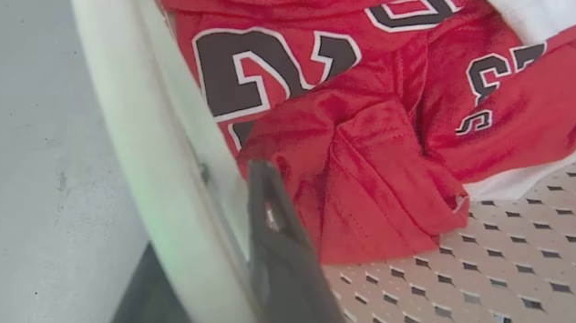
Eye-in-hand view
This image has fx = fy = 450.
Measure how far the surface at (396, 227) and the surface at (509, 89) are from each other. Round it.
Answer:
3in
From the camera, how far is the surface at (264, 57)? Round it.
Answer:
8in
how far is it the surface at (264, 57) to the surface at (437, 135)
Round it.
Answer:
4in
